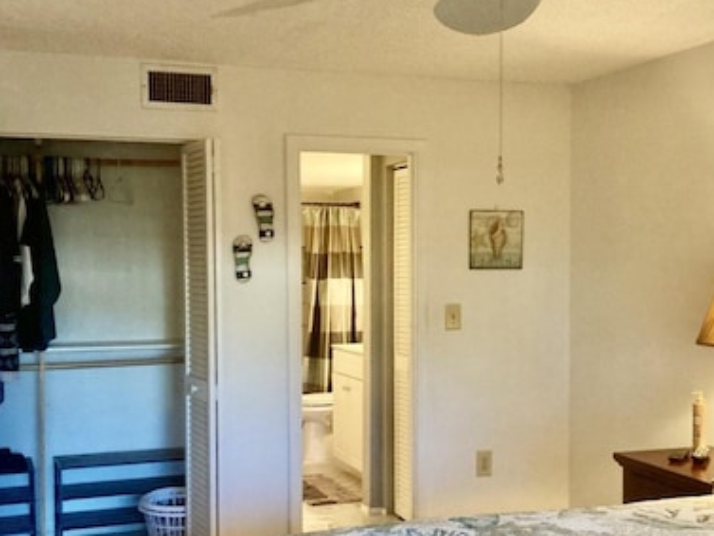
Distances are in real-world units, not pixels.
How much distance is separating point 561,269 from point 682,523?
241 cm

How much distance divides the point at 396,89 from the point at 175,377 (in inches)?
80.0

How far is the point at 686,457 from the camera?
334 cm

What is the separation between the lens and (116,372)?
495cm

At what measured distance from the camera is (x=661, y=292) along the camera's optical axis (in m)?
4.02

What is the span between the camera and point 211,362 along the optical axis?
3.94 metres

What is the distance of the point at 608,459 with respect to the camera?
4.37m

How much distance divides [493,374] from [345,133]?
1418 mm

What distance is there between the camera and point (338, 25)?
3.41 meters

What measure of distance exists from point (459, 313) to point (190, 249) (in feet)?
4.45

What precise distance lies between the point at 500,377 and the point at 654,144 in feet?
4.46

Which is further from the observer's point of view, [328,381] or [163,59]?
[328,381]

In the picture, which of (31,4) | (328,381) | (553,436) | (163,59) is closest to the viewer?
(31,4)

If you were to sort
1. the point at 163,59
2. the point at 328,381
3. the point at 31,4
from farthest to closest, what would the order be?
the point at 328,381, the point at 163,59, the point at 31,4

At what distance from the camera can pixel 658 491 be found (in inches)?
129

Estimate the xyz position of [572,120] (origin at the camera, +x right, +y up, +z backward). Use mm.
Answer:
(1109, 756, -4684)

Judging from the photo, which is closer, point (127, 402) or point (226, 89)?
point (226, 89)

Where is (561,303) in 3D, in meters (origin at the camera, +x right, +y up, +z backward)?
(1.06, -0.19, -4.71)

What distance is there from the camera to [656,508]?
2562mm

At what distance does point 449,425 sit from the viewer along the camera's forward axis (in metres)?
4.48

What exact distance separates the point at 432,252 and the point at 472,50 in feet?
3.41

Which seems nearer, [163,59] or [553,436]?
[163,59]

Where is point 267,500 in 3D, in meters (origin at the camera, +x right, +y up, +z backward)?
(-0.41, -1.07, -4.11)
